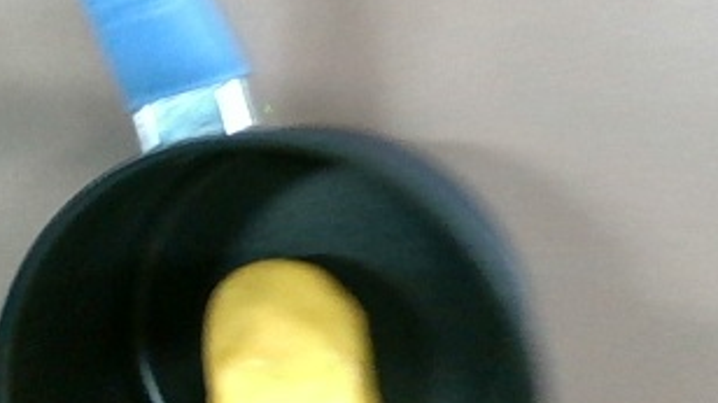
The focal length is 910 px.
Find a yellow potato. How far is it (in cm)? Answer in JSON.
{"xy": [285, 355], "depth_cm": 29.7}
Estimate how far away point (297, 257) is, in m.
0.343
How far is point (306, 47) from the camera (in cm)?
33.9
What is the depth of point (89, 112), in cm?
35.2
